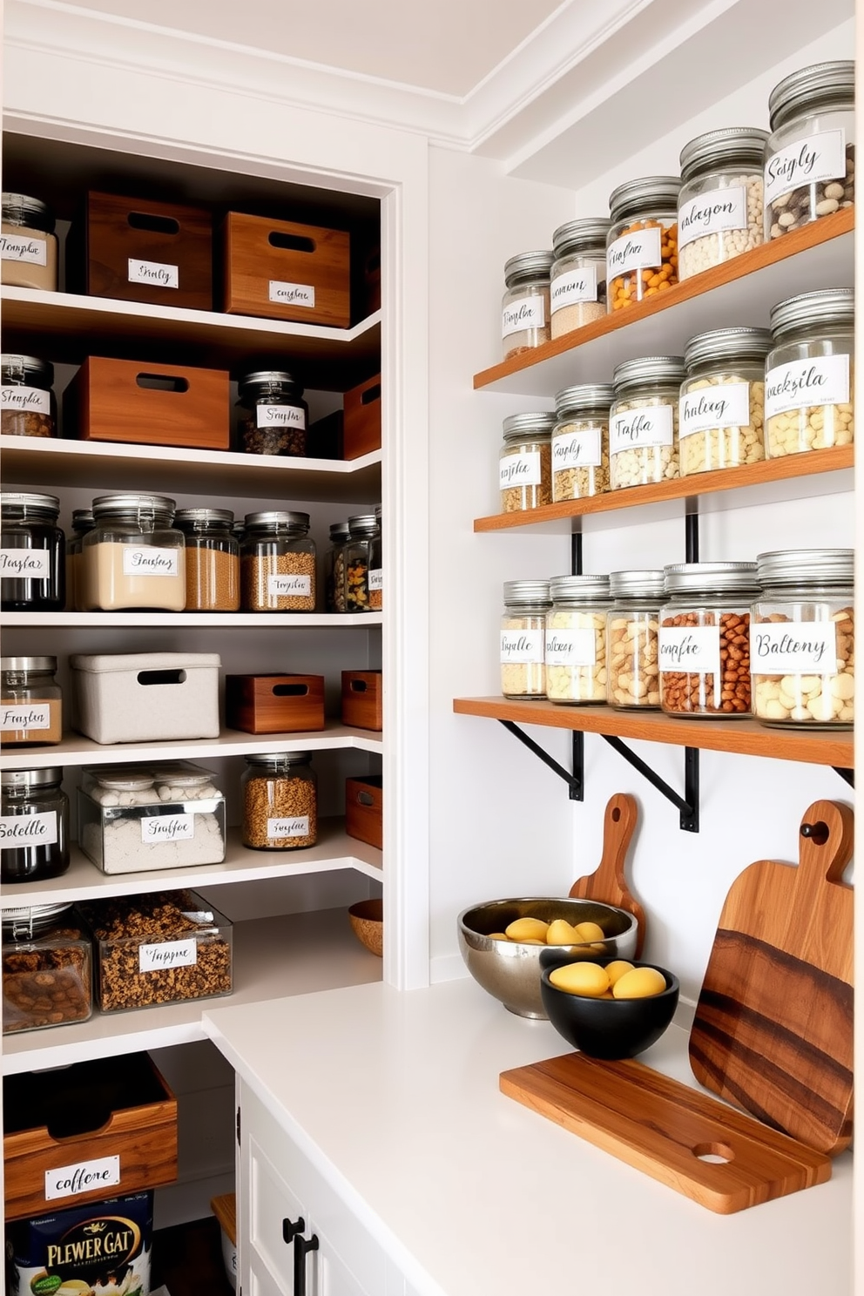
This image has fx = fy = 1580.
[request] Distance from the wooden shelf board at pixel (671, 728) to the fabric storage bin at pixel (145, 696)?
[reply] About 0.85 m apart.
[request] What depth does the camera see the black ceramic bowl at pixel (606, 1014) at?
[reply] About 1.93 m.
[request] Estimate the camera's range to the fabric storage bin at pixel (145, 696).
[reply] 2.32 m.
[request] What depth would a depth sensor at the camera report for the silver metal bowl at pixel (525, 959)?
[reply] Its depth is about 2.10 m.
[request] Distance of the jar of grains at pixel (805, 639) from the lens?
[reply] It's 1.70 m away.
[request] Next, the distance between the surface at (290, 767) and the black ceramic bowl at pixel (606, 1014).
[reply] approx 0.74 m
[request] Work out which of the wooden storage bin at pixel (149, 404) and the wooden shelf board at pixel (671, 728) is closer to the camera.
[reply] It's the wooden shelf board.
